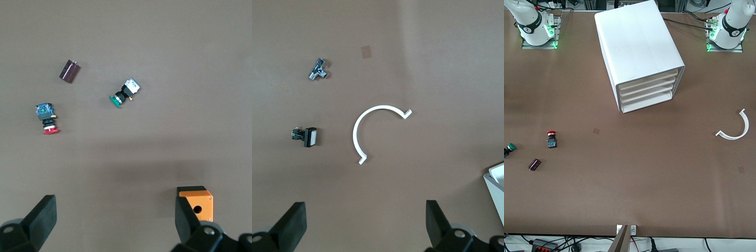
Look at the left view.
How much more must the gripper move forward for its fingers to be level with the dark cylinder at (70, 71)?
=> 36.8 centimeters.
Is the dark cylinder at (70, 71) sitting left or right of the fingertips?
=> Left.
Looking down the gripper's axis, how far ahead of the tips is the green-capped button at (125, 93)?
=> 36.4 centimeters.
